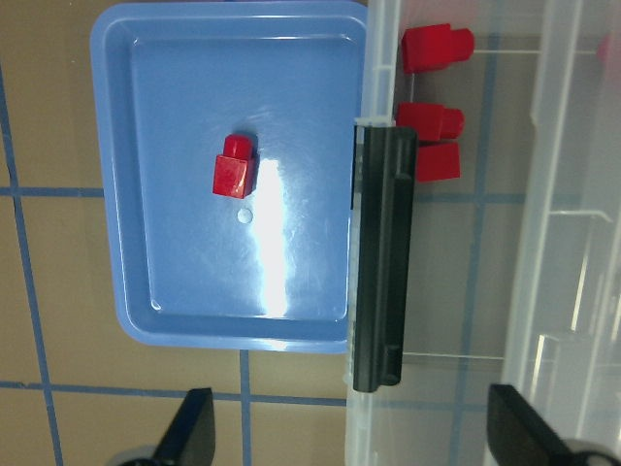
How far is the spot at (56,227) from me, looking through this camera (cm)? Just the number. 46.9
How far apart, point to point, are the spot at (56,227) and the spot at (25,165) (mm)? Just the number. 69
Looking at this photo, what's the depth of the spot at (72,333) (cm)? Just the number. 49.9
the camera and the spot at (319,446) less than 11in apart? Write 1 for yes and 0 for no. 0
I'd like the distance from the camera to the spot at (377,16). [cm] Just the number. 24.4
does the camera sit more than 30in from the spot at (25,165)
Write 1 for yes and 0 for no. 0
